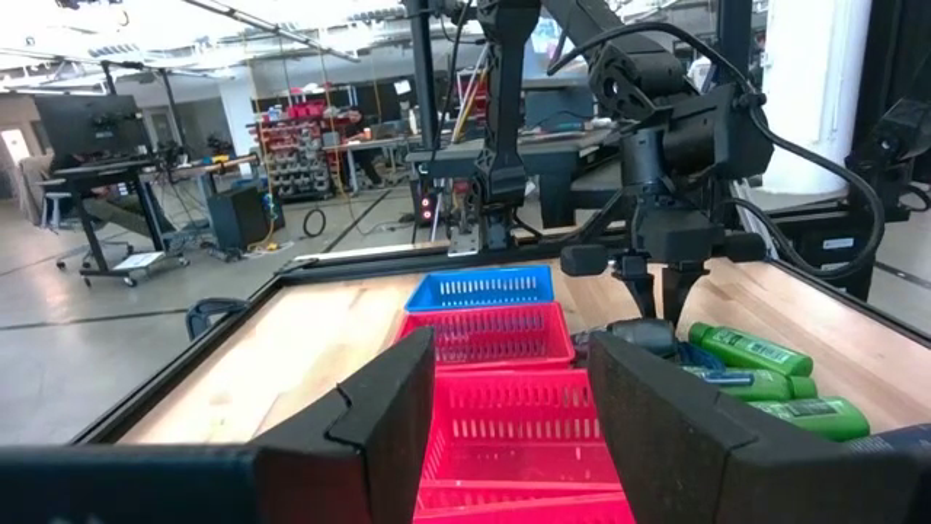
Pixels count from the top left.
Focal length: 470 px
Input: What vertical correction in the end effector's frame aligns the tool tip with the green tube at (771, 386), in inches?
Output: In gripper coordinates, the vertical correction needed to align with the green tube at (771, 386) is 6.5 inches down.
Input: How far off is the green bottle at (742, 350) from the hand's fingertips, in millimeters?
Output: Something like 389 millimeters.
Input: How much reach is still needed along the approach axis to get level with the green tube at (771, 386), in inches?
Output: It's 8.9 inches.
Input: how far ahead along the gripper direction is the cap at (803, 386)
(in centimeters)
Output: 22.2 centimeters more.
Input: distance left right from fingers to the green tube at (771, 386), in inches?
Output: 9.2 inches to the right.
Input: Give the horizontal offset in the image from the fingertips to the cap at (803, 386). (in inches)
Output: 10.1 inches to the right, approximately.
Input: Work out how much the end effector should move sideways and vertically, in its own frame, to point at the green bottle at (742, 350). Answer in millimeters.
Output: Go 232 millimeters to the right and 157 millimeters down.
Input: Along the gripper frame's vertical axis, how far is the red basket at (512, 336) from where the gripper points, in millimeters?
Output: In the tool frame, the vertical correction needed to align with the red basket at (512, 336) is 192 millimeters down.
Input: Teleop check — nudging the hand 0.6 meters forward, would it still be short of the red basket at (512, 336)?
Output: no
